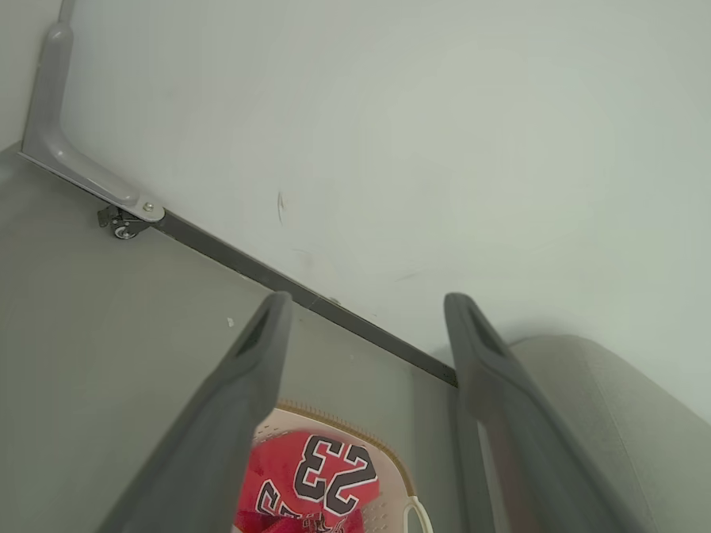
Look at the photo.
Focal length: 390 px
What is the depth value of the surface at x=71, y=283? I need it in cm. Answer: 54.4 centimeters
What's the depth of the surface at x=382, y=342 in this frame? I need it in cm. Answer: 82.8 centimeters
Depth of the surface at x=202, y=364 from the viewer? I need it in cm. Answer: 58.5 centimeters
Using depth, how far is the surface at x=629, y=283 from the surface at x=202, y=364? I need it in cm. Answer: 72.3 centimeters
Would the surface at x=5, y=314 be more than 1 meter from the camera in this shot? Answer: Nope
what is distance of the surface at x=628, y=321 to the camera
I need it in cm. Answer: 72.3 centimeters
